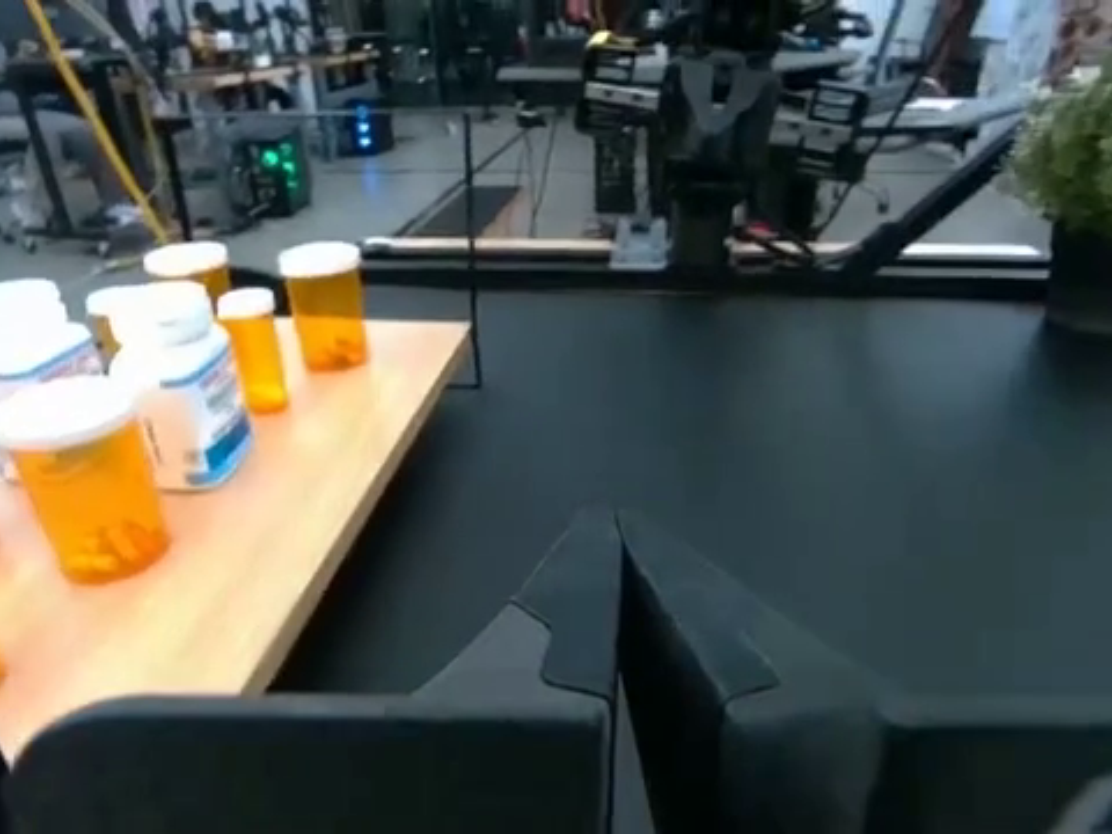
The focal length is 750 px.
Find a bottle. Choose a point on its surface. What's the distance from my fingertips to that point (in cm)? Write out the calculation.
Where the fingertips would meet: at (608, 556), depth ≈ 11.0 cm
Bottle: at (174, 360), depth ≈ 30.9 cm
Ahead = object depth - fingertip depth = 30.9 - 11.0 = 19.9 cm
Right of the fingertips ≈ -16.0 cm
Down from the fingertips ≈ -4.6 cm
Straight-line distance = √(ahead² + right² + down²) = √(19.9² + (-16.0)² + (-4.6)²) = 25.9 cm
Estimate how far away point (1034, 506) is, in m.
0.383
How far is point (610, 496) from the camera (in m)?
0.405
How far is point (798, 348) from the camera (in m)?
0.571
